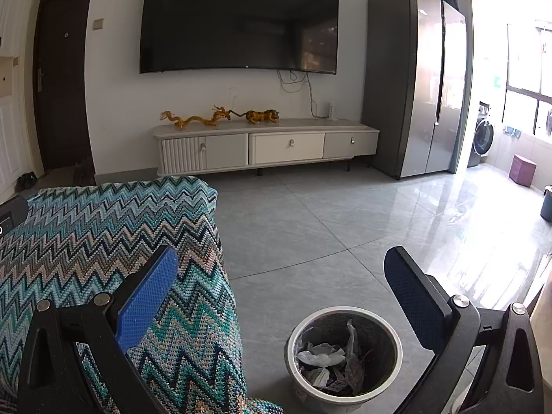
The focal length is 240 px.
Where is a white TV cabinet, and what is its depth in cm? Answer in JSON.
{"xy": [264, 144], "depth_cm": 170.5}
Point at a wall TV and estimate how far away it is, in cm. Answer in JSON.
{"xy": [236, 19], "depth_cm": 149.4}
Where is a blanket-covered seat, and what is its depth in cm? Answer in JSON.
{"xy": [91, 249], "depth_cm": 33.5}
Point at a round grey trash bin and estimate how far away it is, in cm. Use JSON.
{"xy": [345, 356], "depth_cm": 42.7}
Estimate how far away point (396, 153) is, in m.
1.927
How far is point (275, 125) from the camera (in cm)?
173.2
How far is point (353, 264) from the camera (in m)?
1.016
